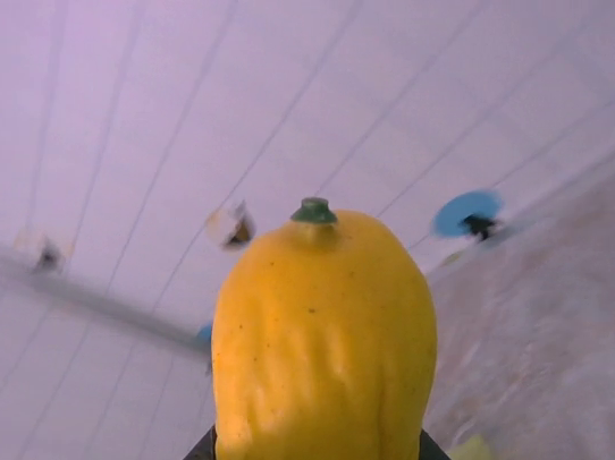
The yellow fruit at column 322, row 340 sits 4.4 cm from the gripper's fingertips.
